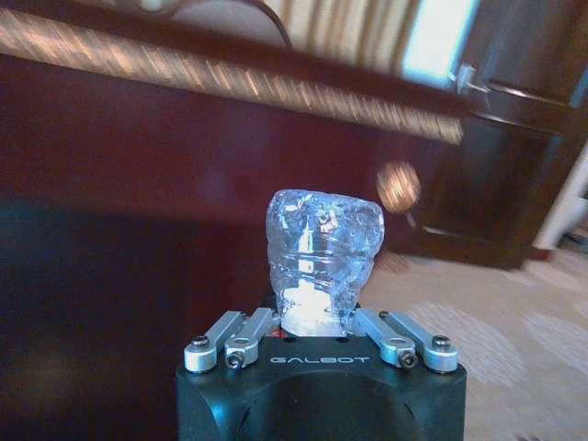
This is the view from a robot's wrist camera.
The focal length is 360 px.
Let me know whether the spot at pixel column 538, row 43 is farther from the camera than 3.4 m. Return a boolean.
false
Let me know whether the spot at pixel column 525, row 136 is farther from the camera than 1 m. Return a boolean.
true
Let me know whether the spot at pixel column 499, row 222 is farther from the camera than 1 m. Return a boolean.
true
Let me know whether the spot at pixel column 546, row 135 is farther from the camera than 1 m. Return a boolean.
true
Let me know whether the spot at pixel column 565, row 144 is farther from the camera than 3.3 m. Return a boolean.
false
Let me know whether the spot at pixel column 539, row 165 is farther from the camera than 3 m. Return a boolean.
false
